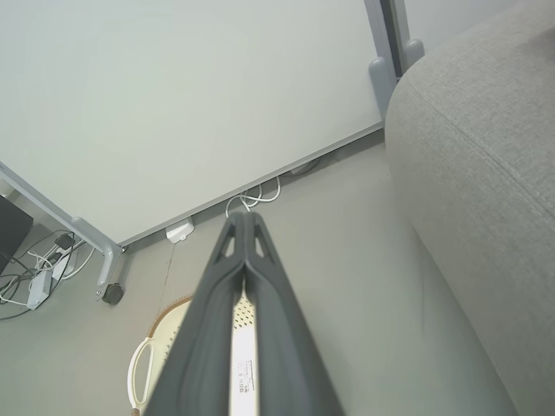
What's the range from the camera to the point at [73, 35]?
The camera is 51.4 cm from the point at [73, 35].
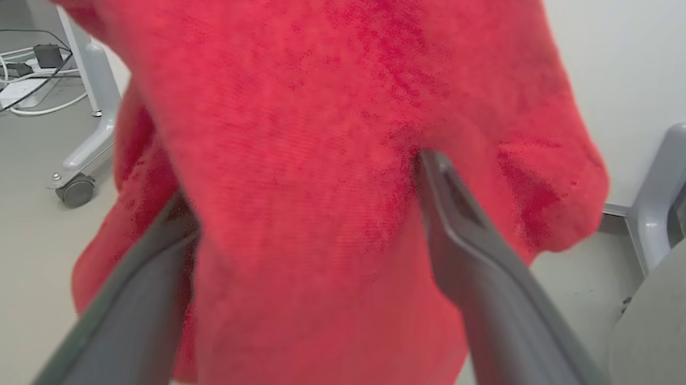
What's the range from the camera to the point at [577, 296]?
The camera is 69.8 cm from the point at [577, 296].
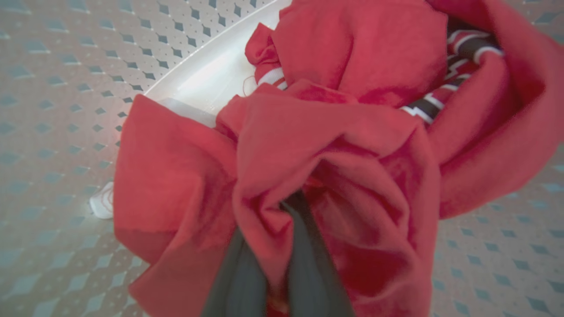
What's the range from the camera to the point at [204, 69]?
The camera is 16.1 cm from the point at [204, 69].
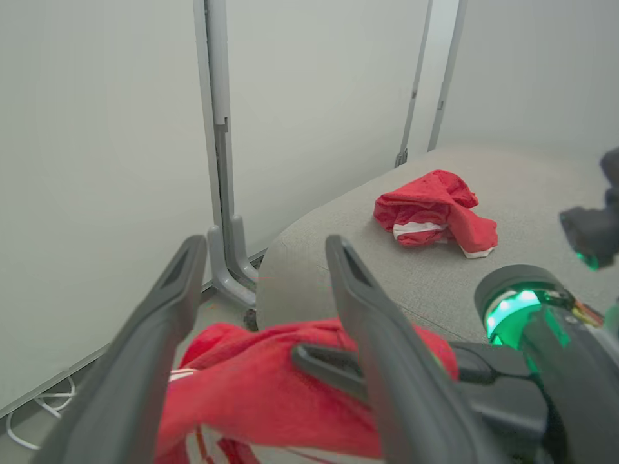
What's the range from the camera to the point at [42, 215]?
The camera is 46.4 cm from the point at [42, 215].
